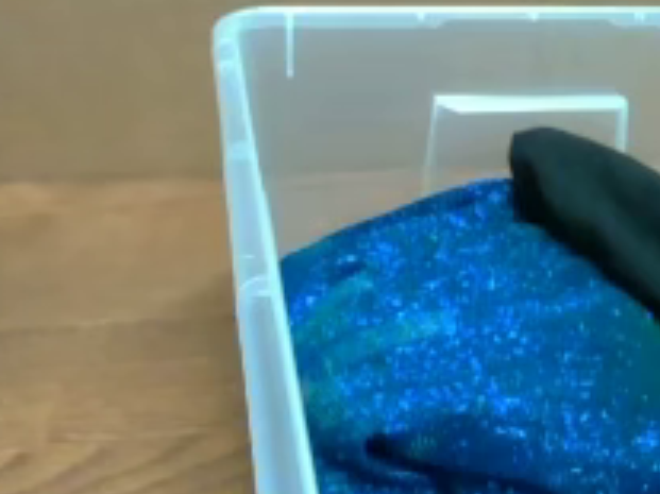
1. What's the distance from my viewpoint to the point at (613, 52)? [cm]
The point at (613, 52) sits about 44.7 cm away.
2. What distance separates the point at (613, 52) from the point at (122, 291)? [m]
It's about 0.250 m.
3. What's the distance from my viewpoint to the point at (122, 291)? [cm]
Somewhere near 49.6 cm.
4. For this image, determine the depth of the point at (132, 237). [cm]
It's 54.6 cm away.
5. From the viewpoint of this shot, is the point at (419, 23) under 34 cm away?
nope
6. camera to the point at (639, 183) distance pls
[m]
Roughly 0.392 m from the viewpoint.
